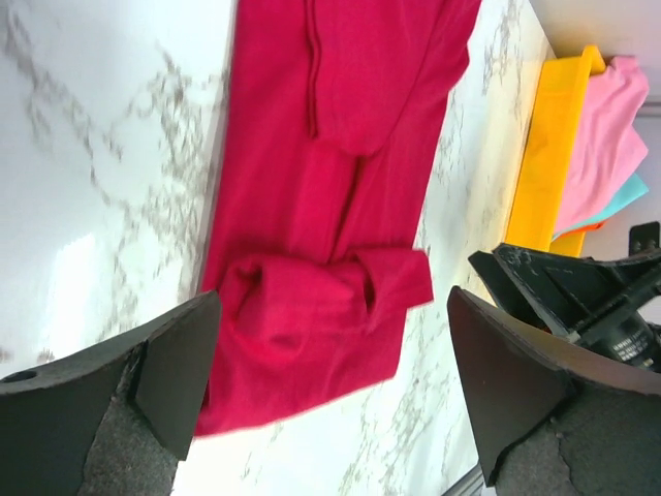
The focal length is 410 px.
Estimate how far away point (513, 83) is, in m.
0.497
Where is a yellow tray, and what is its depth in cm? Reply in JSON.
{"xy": [563, 78], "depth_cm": 53.4}
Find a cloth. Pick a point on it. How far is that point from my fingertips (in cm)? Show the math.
Where the fingertips would meet: pixel (331, 300), depth ≈ 14.9 cm
Cloth: pixel (609, 149), depth ≈ 62.0 cm
Ahead = object depth - fingertip depth = 62.0 - 14.9 = 47.1 cm
Right of the fingertips ≈ 42.6 cm
Down from the fingertips ≈ -17.4 cm
Straight-line distance = sqrt(ahead^2 + right^2 + down^2) = sqrt(47.1^2 + 42.6^2 + (-17.4)^2) = 65.8 cm
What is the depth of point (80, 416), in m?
0.068
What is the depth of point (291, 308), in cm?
24.3
